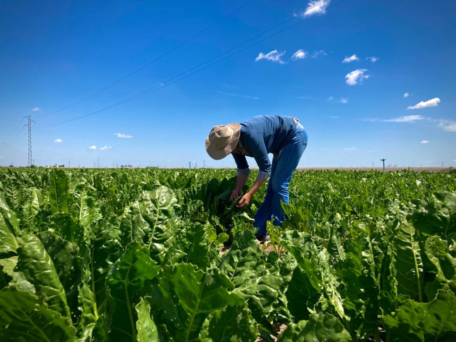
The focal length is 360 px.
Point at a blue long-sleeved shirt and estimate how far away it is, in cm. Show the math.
Pixel: (263, 140)
Edges: (237, 165), (290, 116)
Size in pixels = √((290 - 237)² + (165 - 116)²) = 72 px
Real size ≈ 58.6 cm
Depth = focal length × real size / size in pixels = 360 × 58.6 / 72 = 293.0 cm
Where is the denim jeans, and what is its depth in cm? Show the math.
Pixel: (281, 181)
Edges: (260, 234), (301, 125)
Size in pixels = √((301 - 260)² + (234 - 125)²) = 116 px
Real size ≈ 97.9 cm
Depth = focal length × real size / size in pixels = 360 × 97.9 / 116 = 303.8 cm
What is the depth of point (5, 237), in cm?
119.5
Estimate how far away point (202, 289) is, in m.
0.993
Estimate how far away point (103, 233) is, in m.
1.169
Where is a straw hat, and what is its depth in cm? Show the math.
Pixel: (222, 140)
Edges: (209, 155), (238, 123)
Size in pixels = √((238 - 209)² + (155 - 123)²) = 43 px
Real size ≈ 32.7 cm
Depth = focal length × real size / size in pixels = 360 × 32.7 / 43 = 273.8 cm
